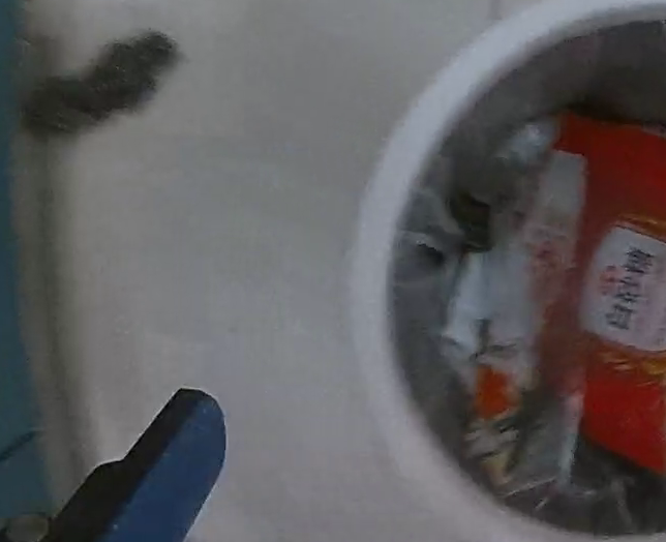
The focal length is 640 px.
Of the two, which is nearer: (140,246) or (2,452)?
(2,452)

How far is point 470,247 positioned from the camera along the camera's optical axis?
1.187 ft

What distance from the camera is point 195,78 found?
51.7 centimetres

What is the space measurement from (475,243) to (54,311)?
0.388m

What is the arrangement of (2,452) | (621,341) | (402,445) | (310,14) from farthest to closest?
(310,14)
(2,452)
(621,341)
(402,445)

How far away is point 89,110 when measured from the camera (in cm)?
52.7

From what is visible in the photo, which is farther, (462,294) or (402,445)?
(462,294)

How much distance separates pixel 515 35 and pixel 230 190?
1.082 ft

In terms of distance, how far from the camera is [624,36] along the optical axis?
26.7 cm

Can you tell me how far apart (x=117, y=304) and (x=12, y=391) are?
6.34 inches

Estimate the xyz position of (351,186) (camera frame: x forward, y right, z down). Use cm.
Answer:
(51.4, 1.4, -6.8)

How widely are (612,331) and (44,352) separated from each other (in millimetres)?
460

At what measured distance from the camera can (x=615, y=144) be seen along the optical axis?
31.9 centimetres

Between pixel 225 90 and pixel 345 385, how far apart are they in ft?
0.879

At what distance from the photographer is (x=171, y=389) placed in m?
0.563

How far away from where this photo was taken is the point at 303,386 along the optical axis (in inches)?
21.53

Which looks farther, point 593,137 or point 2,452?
point 2,452

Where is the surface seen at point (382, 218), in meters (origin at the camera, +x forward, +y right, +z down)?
(0.270, 0.021, -0.022)

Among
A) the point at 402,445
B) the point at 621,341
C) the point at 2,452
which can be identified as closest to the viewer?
the point at 402,445

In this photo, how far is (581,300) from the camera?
325 millimetres

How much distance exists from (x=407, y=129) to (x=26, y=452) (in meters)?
0.360

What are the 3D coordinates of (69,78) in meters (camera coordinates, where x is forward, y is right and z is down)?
(0.527, -0.248, -0.165)

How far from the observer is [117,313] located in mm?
557
